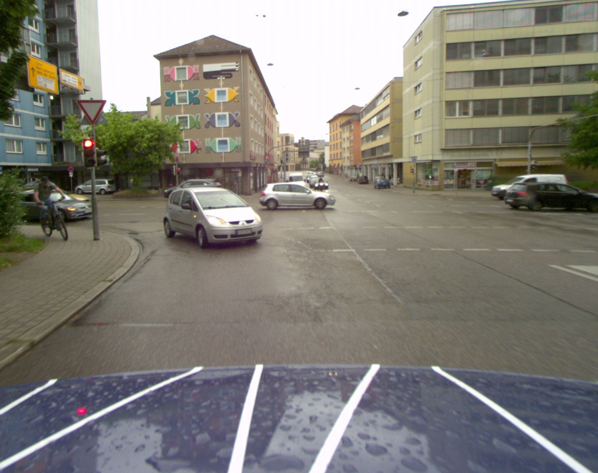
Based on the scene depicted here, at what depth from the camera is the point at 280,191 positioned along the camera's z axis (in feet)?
62.2

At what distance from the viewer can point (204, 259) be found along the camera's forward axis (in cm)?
791

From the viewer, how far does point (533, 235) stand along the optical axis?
37.2 ft

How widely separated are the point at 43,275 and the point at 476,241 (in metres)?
10.3

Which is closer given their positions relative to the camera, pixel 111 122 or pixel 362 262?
pixel 362 262

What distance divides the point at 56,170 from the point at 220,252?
40.6 meters

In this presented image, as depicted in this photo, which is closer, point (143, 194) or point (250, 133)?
point (143, 194)

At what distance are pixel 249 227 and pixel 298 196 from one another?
9.85m

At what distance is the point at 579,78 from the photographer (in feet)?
120

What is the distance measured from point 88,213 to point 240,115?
24543 mm

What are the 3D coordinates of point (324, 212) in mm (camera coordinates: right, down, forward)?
(1184, -1261, 17662)

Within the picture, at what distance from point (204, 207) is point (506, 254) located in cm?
821

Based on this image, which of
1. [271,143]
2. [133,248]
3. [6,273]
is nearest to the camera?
[6,273]

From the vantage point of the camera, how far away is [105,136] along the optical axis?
83.2 feet

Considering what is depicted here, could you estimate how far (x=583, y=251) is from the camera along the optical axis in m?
8.71

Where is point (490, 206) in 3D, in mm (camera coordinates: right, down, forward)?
(10961, -1896, 21506)

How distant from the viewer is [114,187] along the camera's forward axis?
35.5m

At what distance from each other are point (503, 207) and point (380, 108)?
4587 centimetres

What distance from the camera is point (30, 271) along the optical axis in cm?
641

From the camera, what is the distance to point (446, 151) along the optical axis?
38.2 metres

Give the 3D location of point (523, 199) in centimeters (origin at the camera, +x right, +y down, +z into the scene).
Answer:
(1094, -193, 1840)

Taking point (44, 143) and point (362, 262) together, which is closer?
point (362, 262)

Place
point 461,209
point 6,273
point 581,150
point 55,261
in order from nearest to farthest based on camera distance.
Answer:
point 6,273 < point 55,261 < point 461,209 < point 581,150
